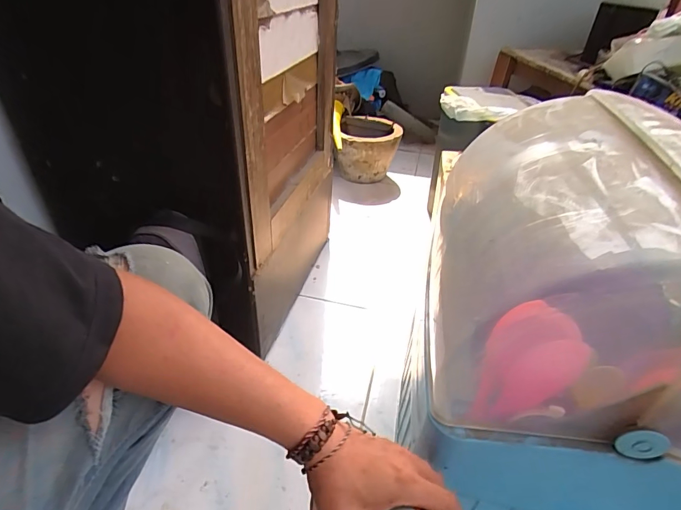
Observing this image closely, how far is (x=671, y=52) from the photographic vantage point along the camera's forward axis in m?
0.894

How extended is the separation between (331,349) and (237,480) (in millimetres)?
282

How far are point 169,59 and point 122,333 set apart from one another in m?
0.318

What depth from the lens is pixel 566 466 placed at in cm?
37.5

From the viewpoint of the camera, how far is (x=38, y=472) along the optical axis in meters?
0.296

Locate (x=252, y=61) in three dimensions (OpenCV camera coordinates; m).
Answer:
(-0.103, -0.228, 0.484)

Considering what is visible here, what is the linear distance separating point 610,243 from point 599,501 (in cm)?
27.3

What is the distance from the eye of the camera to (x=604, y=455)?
1.169 ft

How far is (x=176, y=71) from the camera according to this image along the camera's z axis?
1.506ft

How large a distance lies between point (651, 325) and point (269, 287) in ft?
1.740

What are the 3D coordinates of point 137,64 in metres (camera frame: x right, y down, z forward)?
(-0.232, -0.218, 0.472)

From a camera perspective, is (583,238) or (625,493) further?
(625,493)

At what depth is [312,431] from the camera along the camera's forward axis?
0.313 metres

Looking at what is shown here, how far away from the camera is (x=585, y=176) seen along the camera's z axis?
38.1 centimetres

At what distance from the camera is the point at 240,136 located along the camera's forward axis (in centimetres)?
49.7

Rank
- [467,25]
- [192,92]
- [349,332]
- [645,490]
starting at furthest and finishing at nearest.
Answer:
[467,25] > [349,332] > [192,92] > [645,490]

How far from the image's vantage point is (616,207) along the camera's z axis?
331mm

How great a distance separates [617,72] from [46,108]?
112.2 centimetres

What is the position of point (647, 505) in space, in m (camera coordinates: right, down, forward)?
(0.290, 0.237, 0.381)

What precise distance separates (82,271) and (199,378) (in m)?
0.110

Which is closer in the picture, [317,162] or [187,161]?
[187,161]

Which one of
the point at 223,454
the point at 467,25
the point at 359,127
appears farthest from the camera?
the point at 467,25

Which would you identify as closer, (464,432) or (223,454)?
(464,432)
